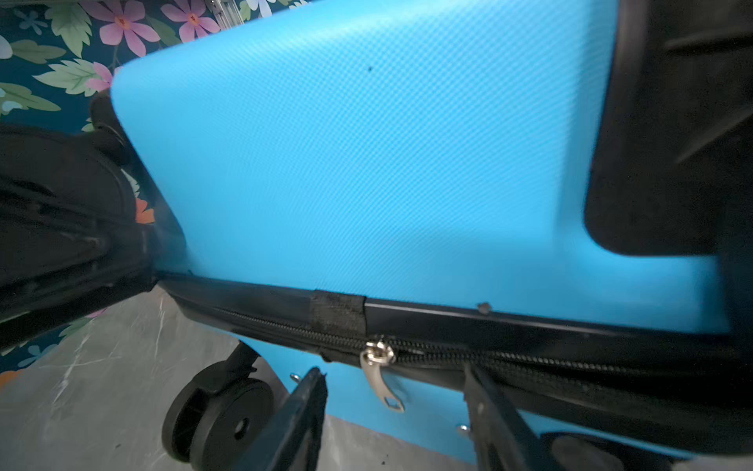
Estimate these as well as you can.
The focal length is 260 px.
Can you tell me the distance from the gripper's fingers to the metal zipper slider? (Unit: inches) The gap is 0.5 in.
